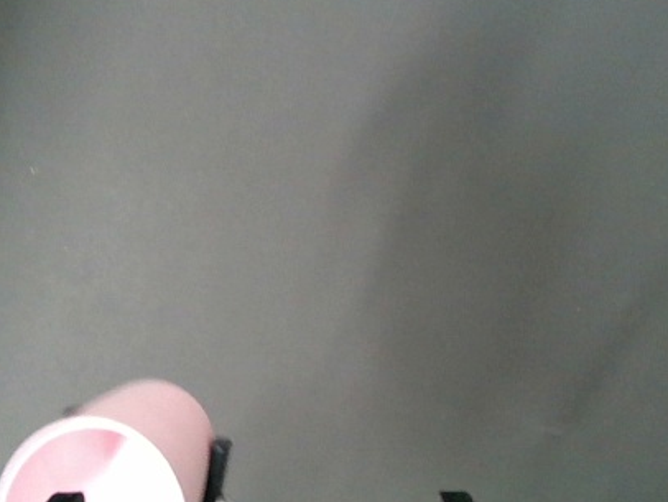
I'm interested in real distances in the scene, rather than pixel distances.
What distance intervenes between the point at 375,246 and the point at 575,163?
0.198 meters

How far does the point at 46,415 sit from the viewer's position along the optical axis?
0.680m

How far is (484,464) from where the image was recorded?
2.330 feet

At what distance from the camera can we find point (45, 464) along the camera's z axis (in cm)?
23.5

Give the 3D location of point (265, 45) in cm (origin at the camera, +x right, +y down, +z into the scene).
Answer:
(-6.1, -18.1, 57.0)

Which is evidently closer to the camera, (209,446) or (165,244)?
(209,446)

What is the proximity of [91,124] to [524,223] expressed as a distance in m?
0.419

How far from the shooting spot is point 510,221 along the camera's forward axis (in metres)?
0.627

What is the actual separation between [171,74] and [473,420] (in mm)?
469

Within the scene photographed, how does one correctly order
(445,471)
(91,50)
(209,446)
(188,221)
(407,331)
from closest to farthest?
(209,446)
(91,50)
(188,221)
(407,331)
(445,471)

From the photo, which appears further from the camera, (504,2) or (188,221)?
(188,221)

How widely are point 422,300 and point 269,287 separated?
155 millimetres

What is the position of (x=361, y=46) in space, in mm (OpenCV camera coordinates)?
(23, -178, 574)

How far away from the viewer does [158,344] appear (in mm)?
657

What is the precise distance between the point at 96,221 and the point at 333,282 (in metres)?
0.241

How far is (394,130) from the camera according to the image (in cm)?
59.7

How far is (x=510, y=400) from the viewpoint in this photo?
686 millimetres

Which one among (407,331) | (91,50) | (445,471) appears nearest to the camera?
(91,50)

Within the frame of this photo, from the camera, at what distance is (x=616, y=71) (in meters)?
0.586

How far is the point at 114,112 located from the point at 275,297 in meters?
0.233

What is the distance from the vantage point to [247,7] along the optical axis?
0.560m

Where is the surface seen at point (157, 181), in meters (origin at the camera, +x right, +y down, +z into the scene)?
(-0.169, -0.066, 0.604)
